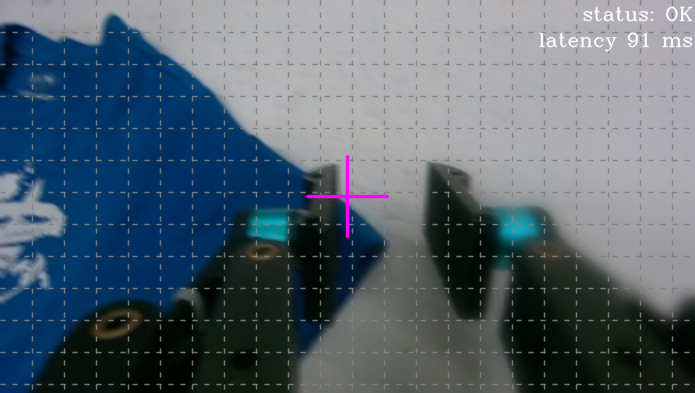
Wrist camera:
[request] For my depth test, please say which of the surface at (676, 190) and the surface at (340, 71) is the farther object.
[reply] surface at (340, 71)
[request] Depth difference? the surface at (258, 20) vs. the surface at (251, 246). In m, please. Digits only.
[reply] 0.123
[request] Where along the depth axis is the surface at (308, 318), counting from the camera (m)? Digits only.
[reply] 0.083
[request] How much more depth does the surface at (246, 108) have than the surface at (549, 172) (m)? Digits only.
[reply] 0.053
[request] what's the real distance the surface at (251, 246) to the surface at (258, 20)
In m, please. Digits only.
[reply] 0.166
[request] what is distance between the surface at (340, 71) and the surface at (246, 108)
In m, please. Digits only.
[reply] 0.046
